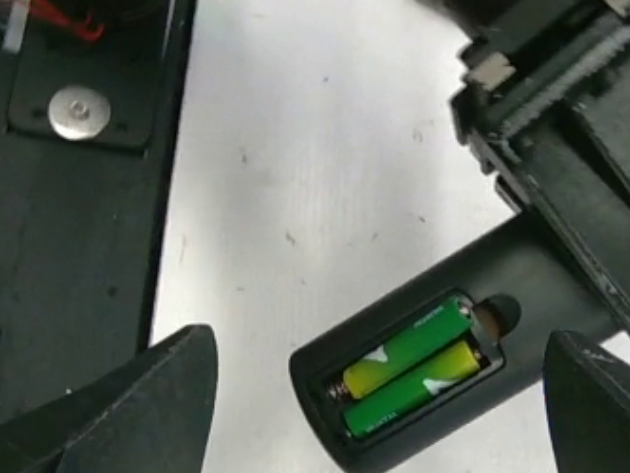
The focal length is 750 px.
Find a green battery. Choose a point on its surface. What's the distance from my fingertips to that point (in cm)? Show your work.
Where the fingertips would meet: pixel (377, 348), depth ≈ 14.9 cm
Green battery: pixel (458, 361), depth ≈ 21.9 cm
Forward = object depth − fingertip depth = 21.9 − 14.9 = 7.0 cm
Right of the fingertips ≈ 2.2 cm
Down from the fingertips ≈ 1.3 cm
Straight-line distance = √(forward² + right² + down²) = √(7.0² + 2.2² + 1.3²) = 7.5 cm
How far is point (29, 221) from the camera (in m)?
0.367
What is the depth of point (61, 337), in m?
0.358
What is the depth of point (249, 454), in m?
0.371
